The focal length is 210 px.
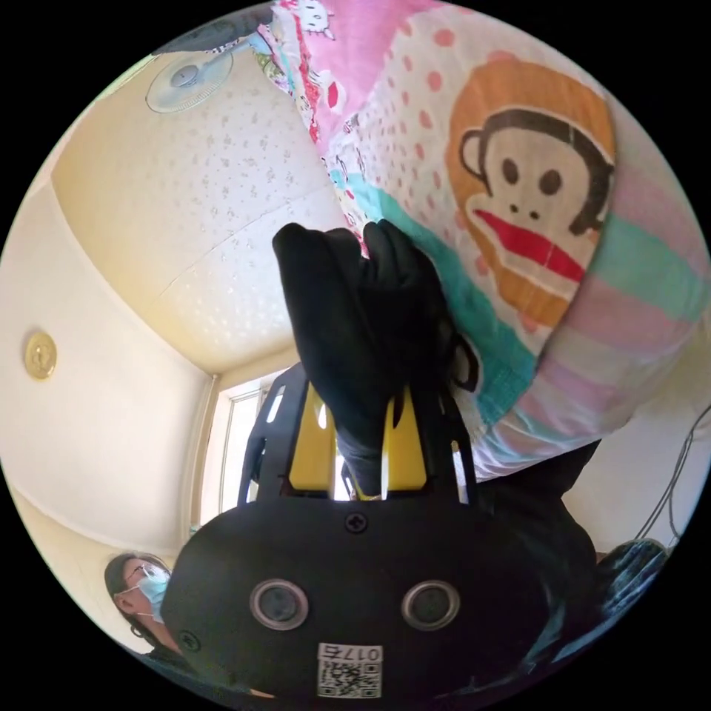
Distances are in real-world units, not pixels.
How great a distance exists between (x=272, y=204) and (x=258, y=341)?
1.576 m

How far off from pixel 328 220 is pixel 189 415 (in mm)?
2823

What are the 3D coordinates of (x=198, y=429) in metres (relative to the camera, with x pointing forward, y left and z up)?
(2.121, 1.988, -0.856)

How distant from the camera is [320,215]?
54.24 inches

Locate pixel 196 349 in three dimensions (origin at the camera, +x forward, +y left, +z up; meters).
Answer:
(2.273, 2.092, 0.178)

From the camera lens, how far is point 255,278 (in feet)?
5.667

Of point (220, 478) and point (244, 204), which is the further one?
point (220, 478)

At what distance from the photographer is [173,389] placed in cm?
206.6

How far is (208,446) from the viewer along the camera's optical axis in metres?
2.053

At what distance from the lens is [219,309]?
1905mm

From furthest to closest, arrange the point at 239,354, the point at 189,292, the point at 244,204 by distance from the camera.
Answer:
the point at 239,354 → the point at 189,292 → the point at 244,204

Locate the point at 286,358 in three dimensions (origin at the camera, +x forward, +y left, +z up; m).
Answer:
(2.402, 0.820, 0.046)

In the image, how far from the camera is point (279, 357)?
8.030 ft

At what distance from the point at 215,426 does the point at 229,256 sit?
2049mm

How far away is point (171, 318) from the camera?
183.5 centimetres

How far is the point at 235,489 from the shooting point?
193.4 centimetres

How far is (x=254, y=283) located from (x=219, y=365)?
1483mm

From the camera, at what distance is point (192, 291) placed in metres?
1.660

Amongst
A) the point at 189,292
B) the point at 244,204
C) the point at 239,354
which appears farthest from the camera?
the point at 239,354

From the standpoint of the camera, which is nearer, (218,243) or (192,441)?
(218,243)

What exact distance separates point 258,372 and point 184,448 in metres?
1.423

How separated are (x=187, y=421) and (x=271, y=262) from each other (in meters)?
2.268

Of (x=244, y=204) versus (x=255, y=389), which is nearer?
(x=244, y=204)
